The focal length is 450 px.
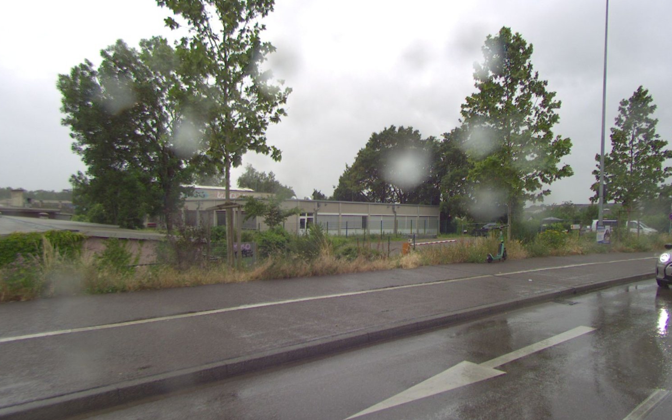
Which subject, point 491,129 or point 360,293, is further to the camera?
point 491,129

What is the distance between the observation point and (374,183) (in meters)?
76.0

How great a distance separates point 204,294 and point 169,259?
2561 millimetres

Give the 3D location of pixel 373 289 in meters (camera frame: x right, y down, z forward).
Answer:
(0.73, 1.48, 8.63)

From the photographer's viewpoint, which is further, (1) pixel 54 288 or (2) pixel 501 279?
(2) pixel 501 279

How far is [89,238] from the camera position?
17.6m

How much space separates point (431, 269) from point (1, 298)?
9249 mm

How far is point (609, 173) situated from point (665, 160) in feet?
9.12

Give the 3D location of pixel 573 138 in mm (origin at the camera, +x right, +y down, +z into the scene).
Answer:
(9256, -2677, 17537)

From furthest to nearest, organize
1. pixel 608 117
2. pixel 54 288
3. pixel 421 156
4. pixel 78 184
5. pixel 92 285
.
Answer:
pixel 421 156
pixel 78 184
pixel 608 117
pixel 92 285
pixel 54 288

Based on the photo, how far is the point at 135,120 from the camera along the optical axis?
30.5 meters

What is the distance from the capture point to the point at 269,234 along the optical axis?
2436 centimetres

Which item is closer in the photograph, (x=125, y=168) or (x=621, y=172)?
(x=621, y=172)

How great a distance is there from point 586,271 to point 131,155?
28.2 m

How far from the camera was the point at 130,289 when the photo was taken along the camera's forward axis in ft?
25.4

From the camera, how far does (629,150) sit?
2485cm

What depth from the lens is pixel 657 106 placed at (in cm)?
2455

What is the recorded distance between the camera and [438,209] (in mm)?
63932

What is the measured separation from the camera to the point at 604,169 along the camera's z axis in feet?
70.3

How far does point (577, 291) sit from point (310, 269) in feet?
19.8

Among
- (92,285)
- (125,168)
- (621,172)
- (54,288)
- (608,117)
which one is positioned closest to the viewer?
(54,288)

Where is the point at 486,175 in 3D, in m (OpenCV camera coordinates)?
(5.75, -1.25, 17.08)

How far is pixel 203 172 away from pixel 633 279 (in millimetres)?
34632
